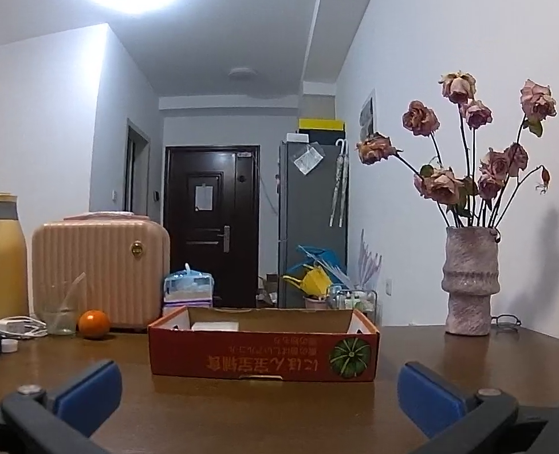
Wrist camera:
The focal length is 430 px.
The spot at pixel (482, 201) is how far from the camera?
It's about 83.3 cm away.

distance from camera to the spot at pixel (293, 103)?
That's 496.8 cm.

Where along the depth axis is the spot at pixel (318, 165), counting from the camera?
Estimated at 347.3 cm.

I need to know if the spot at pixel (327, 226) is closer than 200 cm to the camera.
No

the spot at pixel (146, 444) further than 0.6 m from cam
No

